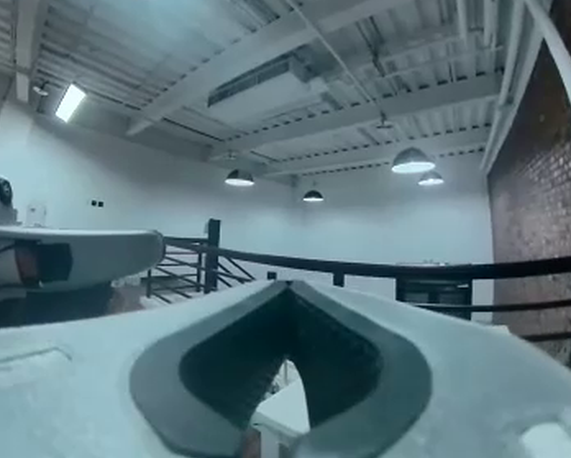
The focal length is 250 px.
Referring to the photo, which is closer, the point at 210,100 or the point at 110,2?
the point at 110,2

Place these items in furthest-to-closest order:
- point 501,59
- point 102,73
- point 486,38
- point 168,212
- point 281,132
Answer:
point 168,212 > point 281,132 > point 102,73 > point 501,59 > point 486,38

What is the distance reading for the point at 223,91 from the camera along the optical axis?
106.84 inches

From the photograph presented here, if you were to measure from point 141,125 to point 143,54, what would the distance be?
60.05 inches

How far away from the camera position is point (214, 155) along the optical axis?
16.869 ft

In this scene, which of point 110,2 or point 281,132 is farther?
point 281,132

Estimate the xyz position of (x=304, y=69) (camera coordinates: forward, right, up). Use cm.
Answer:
(223.4, 19.9, 165.2)

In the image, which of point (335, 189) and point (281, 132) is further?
point (335, 189)

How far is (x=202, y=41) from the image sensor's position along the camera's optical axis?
2.006 metres

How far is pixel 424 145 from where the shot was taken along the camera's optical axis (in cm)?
447.5

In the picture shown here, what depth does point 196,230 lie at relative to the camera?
5.367m

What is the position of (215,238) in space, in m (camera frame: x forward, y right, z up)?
(4.409, -1.225, -0.199)

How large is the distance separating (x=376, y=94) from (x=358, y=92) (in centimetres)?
27.0

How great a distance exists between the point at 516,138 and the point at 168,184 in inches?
229.19

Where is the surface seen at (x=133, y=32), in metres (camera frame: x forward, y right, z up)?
(1.771, -1.609, 1.890)

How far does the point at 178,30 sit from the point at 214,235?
3.282 metres

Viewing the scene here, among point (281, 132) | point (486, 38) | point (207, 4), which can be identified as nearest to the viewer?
point (486, 38)

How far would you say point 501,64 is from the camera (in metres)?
1.928

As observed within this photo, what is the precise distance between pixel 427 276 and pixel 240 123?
3.889 m

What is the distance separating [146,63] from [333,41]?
88.40 inches

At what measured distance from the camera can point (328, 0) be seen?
1355 millimetres

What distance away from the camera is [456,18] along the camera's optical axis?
1397 millimetres

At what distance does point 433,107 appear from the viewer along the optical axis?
8.574 feet
